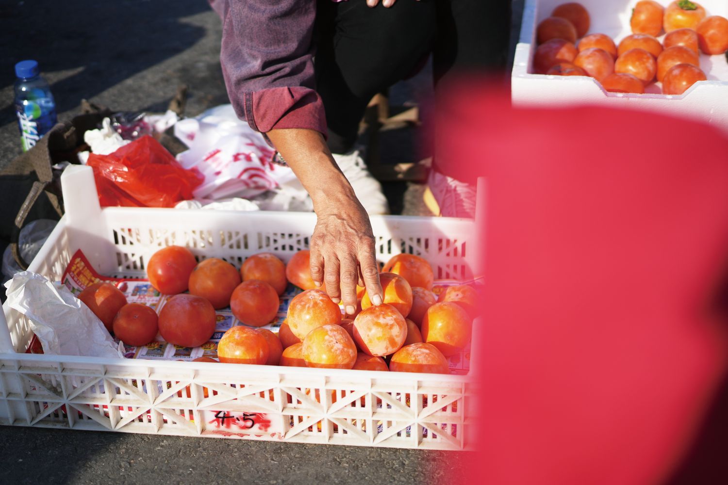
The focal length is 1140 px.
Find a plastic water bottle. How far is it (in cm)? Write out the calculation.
Pixel: (33, 103)
Edges: (28, 60), (34, 145)
Apparent size = √((34 - 28)² + (145 - 60)²) = 85 px
Real size ≈ 17.4 cm
Distance = focal length · real size / apparent size = 1140 · 17.4 / 85 = 233.4 cm
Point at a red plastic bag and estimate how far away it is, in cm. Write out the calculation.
Pixel: (141, 176)
Edges: (93, 171), (201, 182)
Apparent size = √((201 - 93)² + (182 - 171)²) = 109 px
Real size ≈ 19.9 cm
Distance = focal length · real size / apparent size = 1140 · 19.9 / 109 = 208.1 cm
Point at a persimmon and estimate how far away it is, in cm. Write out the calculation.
Pixel: (311, 312)
Edges: (286, 320), (337, 304)
Apparent size = √((337 - 286)² + (320 - 304)²) = 53 px
Real size ≈ 8.1 cm
Distance = focal length · real size / apparent size = 1140 · 8.1 / 53 = 174.2 cm
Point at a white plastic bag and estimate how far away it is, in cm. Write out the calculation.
Pixel: (228, 155)
Edges: (177, 122), (297, 187)
Apparent size = √((297 - 177)² + (187 - 122)²) = 136 px
Real size ≈ 26.9 cm
Distance = focal length · real size / apparent size = 1140 · 26.9 / 136 = 225.5 cm
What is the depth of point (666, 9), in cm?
230.9
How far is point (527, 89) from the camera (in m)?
1.807
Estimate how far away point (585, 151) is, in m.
1.040
